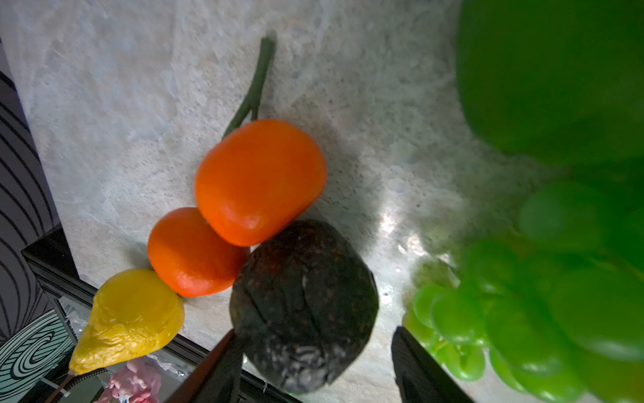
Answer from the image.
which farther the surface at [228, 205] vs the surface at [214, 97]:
The surface at [214, 97].
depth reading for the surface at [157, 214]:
0.139 metres.
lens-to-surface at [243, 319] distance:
0.080 metres.
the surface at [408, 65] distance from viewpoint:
0.068 metres.
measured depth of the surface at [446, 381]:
0.064 metres.
